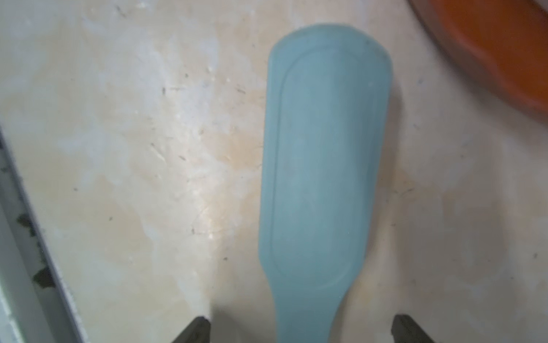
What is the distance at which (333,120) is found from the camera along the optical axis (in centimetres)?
7.2

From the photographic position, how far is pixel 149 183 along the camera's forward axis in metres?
0.100

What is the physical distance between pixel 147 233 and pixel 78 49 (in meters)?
0.068

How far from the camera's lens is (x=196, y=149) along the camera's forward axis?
0.097m

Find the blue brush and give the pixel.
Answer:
(325,175)

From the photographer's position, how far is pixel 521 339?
0.089m

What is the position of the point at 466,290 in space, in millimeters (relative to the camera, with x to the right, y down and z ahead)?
(77, 44, 90)

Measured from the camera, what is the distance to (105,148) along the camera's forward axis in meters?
0.101

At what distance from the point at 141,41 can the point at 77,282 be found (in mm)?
92

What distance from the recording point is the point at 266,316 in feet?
0.323

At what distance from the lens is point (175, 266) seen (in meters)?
0.102

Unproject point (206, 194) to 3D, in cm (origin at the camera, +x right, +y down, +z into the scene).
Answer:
(-2.5, 0.8, 9.8)

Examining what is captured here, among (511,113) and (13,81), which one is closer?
(511,113)

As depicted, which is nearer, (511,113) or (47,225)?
(511,113)

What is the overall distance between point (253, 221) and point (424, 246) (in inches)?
2.67

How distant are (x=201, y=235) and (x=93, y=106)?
0.060 metres

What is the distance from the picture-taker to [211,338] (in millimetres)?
101
